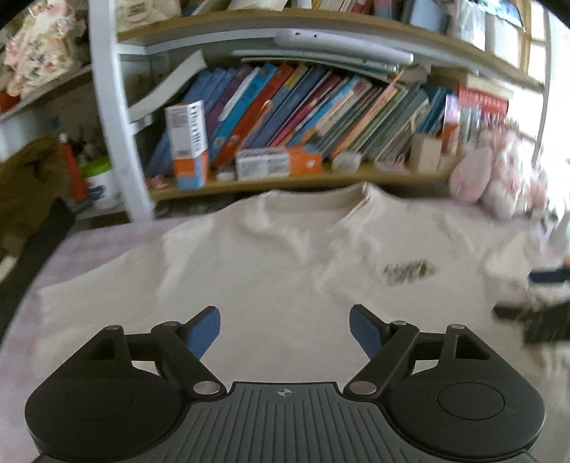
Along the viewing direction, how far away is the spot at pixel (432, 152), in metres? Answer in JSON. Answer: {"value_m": 0.461}
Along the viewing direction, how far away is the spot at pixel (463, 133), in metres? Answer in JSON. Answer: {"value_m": 0.458}
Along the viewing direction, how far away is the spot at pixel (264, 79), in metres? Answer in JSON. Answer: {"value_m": 0.398}
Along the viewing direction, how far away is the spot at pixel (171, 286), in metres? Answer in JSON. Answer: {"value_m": 0.303}
